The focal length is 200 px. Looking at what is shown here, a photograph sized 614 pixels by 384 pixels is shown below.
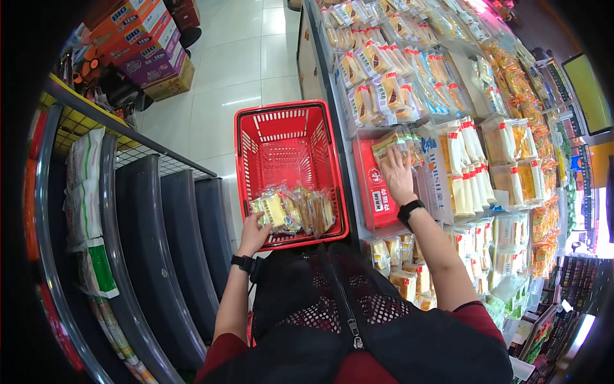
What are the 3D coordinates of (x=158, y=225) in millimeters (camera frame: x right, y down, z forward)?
(-587, 90, 514)

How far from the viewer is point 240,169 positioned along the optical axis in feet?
1.932

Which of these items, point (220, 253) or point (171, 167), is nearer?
point (171, 167)

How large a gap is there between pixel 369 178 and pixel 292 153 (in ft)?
1.362

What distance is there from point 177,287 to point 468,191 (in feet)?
3.285

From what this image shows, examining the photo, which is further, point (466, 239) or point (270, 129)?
point (270, 129)

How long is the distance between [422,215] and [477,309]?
0.251 metres

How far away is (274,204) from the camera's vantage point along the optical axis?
24.09 inches

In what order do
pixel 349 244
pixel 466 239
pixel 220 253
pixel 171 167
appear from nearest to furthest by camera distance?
pixel 466 239 < pixel 349 244 < pixel 171 167 < pixel 220 253

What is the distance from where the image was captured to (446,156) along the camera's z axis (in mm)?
443

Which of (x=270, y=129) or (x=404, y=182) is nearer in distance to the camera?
(x=404, y=182)

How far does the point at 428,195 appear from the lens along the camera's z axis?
543 mm

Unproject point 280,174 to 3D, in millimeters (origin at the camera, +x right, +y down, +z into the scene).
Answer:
(-191, -113, 863)

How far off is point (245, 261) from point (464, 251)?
22.69 inches

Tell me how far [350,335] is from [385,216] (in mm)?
466

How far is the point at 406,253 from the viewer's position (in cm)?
52.5

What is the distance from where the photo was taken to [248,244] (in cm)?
44.6

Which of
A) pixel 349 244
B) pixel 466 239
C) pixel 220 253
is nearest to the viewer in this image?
pixel 466 239

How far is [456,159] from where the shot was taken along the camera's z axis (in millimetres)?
427

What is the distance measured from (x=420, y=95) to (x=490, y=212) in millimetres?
440

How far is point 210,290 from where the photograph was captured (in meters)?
0.796

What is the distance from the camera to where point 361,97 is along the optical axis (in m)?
0.509

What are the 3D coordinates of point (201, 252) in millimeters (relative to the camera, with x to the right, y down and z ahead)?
(-603, 260, 816)
